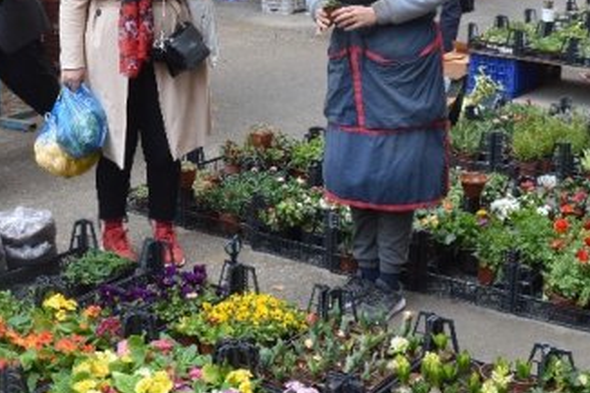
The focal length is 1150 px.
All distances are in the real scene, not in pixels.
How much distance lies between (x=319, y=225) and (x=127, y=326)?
1568 mm

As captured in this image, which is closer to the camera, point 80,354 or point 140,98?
point 80,354

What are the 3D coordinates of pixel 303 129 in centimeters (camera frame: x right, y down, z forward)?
(6, -51, 871)

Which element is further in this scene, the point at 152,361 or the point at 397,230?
the point at 397,230

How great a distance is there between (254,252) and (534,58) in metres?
4.02

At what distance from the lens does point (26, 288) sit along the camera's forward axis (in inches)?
205

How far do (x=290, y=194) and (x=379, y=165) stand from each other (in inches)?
54.0

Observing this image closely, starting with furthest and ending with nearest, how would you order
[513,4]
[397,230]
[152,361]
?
[513,4]
[397,230]
[152,361]

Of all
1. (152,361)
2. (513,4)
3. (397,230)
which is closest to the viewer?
(152,361)

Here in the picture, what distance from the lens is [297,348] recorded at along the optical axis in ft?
14.6

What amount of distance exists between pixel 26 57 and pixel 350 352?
3831 mm

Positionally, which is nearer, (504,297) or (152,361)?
(152,361)

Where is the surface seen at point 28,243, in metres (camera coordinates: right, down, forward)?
(-1.28, 0.22, 5.49)

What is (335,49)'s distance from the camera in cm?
491

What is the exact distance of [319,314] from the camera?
4785mm

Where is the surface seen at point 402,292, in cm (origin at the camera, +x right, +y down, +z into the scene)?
(51, 45, 547)

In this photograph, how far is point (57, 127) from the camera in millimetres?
5337

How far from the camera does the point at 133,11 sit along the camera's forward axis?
5.29 metres

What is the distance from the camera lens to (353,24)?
461 centimetres

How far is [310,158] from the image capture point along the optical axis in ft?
22.2

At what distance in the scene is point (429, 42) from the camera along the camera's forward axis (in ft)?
15.7

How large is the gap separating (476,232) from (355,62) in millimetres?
1244

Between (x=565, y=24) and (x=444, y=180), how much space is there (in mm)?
5232
